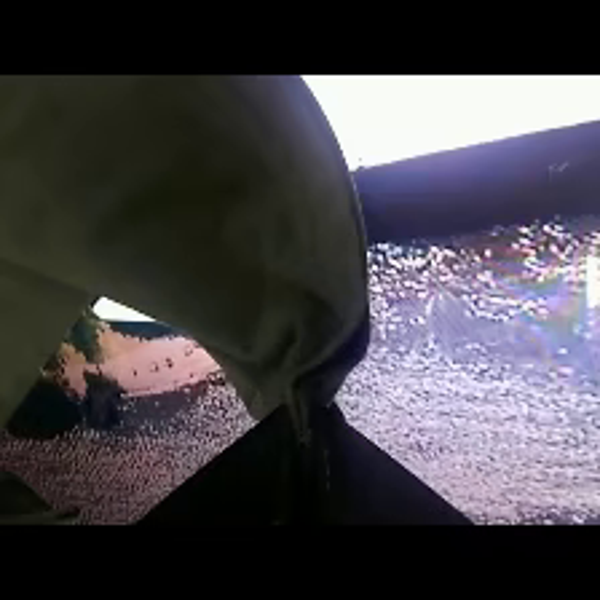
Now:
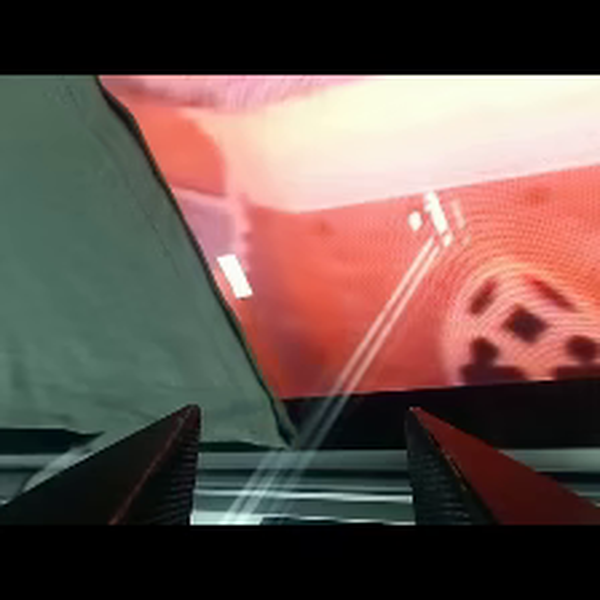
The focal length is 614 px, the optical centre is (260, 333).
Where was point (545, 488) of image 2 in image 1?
on the gripper
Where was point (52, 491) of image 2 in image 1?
on the gripper
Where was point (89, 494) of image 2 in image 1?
on the gripper
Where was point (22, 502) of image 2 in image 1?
on the gripper
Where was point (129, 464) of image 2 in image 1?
on the gripper
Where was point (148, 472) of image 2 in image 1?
on the gripper
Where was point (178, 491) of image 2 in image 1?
on the gripper
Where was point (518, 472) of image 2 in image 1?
on the gripper
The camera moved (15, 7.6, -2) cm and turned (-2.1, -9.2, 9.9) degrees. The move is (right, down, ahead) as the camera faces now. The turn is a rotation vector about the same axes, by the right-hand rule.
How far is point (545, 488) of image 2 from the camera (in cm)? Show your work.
Match in image 1: it moves with the camera, so can't triangulate
Depth by eye: about 11.2 cm
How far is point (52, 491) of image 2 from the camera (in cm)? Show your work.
Match in image 1: it moves with the camera, so can't triangulate
Depth by eye: about 11.0 cm
